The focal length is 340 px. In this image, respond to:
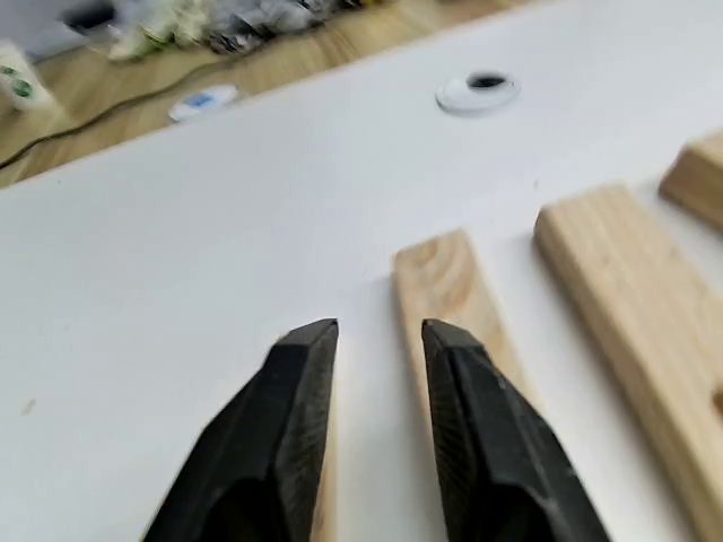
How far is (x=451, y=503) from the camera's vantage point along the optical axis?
0.222 feet

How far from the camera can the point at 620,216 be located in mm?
136

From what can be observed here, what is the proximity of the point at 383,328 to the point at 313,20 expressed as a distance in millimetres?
494

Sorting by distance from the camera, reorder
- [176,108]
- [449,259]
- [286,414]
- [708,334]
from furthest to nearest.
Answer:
1. [176,108]
2. [449,259]
3. [708,334]
4. [286,414]

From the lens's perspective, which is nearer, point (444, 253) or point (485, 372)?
point (485, 372)

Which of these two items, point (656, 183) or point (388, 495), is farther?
point (656, 183)

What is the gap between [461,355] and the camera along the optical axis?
7.3 cm

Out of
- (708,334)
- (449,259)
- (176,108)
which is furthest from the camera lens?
(176,108)

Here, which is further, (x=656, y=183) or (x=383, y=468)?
(x=656, y=183)

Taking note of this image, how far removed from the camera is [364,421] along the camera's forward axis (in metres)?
0.129

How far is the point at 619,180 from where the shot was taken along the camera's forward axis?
17.3 cm

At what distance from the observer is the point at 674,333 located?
0.350ft

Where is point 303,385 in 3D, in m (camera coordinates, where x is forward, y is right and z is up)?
(0.067, -0.013, -0.018)

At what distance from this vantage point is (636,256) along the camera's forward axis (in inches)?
4.90

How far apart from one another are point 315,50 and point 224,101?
0.133 metres

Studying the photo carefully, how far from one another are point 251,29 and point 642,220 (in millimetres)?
556

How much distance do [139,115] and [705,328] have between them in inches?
20.17

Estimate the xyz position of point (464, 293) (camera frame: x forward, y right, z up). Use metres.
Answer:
(0.133, 0.037, 0.001)

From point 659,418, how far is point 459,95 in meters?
0.239

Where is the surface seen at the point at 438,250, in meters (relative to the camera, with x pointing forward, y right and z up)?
(0.148, 0.030, 0.020)

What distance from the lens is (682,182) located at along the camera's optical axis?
0.499 feet

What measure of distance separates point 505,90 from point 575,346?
20.0 centimetres

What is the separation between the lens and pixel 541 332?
13.6 centimetres
